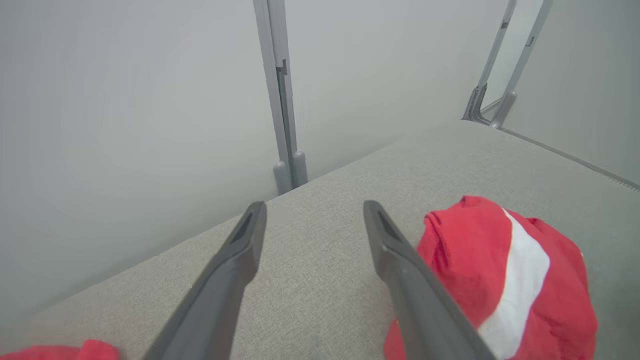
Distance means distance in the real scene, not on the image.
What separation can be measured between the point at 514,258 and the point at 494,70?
1201 mm

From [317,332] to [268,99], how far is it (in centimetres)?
50.5

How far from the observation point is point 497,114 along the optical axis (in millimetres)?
1076

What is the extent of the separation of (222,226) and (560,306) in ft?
1.318

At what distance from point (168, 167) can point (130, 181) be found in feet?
0.252

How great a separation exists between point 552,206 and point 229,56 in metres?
0.636

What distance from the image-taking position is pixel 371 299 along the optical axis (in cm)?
28.0

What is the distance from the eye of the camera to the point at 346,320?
0.264 metres

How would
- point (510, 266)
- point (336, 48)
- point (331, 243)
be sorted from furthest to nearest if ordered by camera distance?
1. point (336, 48)
2. point (331, 243)
3. point (510, 266)

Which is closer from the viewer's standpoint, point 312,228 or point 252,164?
point 312,228

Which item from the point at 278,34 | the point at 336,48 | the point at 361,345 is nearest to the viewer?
the point at 361,345

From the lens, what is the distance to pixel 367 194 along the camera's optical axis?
416 mm

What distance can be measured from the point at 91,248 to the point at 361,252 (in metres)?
0.593

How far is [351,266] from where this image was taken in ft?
1.024

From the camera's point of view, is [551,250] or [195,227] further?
[195,227]

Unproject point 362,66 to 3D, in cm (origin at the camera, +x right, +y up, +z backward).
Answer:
(12.2, 35.6, -69.0)

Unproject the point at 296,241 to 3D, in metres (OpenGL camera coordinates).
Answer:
(-0.033, -0.071, -0.348)

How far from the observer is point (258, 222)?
0.306 feet

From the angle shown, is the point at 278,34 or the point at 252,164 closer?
the point at 278,34

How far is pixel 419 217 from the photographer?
0.369 m

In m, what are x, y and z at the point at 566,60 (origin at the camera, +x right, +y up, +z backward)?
(0.867, 0.464, -0.809)

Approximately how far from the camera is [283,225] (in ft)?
1.231

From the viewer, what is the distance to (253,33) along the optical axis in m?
0.484
